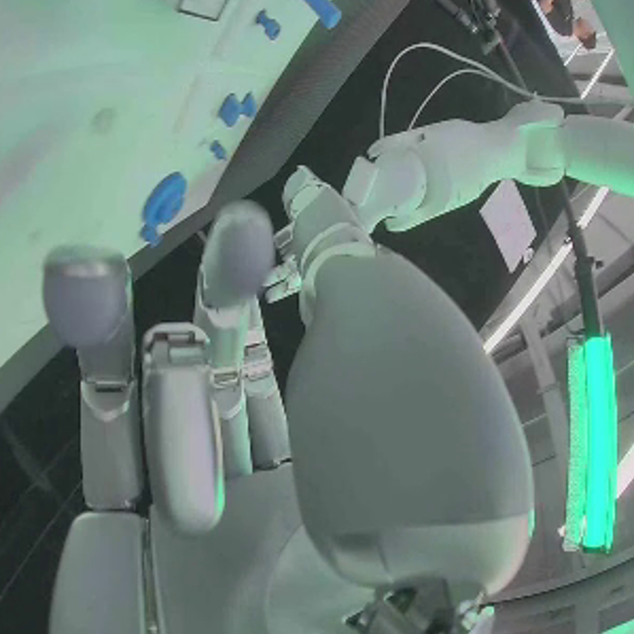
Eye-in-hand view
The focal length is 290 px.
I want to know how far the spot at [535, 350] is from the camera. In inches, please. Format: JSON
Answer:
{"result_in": 90.4}
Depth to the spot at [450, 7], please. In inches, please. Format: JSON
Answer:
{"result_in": 19.3}
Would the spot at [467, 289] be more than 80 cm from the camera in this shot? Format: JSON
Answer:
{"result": true}
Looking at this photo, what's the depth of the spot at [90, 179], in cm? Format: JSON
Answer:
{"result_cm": 15.3}
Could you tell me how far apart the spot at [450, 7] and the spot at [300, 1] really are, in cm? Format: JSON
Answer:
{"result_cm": 57.6}
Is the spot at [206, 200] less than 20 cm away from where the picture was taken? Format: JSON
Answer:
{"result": false}
